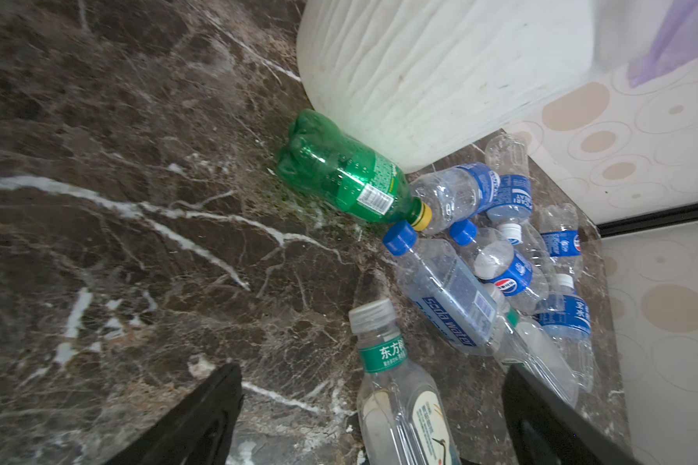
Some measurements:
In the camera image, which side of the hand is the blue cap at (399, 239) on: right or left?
right
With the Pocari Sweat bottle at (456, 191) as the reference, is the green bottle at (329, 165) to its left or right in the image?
left
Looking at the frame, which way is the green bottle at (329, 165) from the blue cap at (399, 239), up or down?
up
